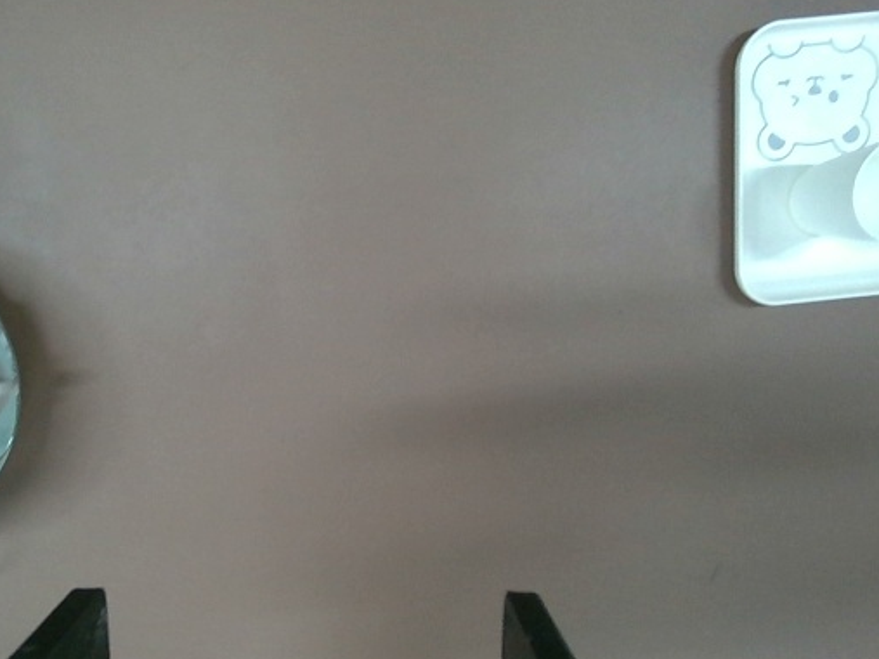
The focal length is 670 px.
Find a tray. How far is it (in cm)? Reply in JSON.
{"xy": [775, 280], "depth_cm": 55.8}
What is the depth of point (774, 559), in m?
0.60
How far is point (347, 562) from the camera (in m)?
0.59
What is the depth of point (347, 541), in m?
0.58
